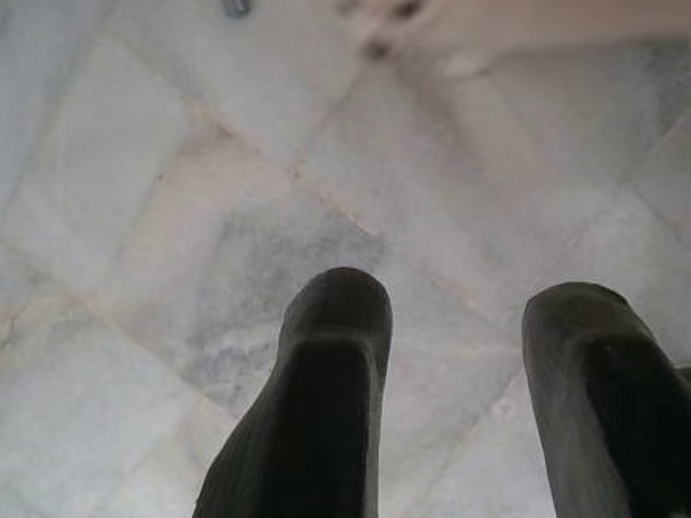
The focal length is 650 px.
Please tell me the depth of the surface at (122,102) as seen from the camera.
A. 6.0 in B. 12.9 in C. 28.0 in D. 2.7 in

C. 28.0 in

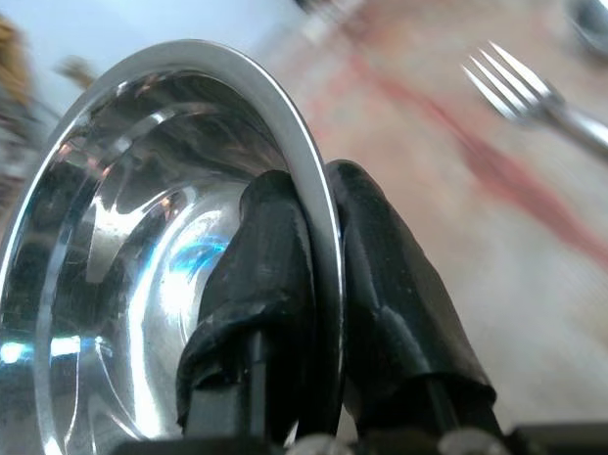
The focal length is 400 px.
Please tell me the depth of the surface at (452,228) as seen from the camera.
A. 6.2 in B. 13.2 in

A. 6.2 in

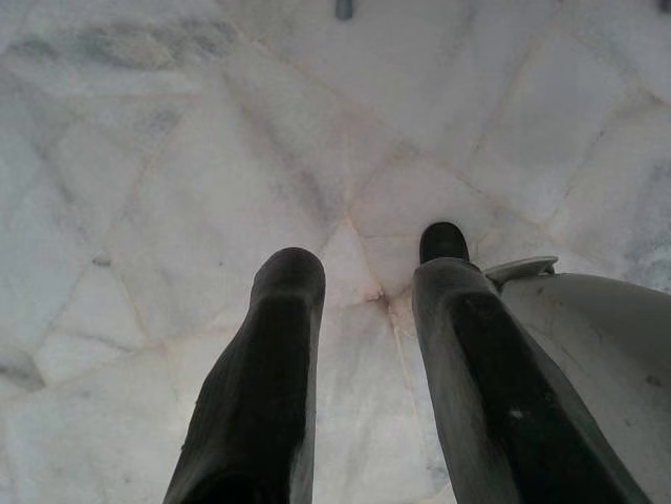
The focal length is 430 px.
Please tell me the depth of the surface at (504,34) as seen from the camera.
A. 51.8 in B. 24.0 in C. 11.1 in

B. 24.0 in

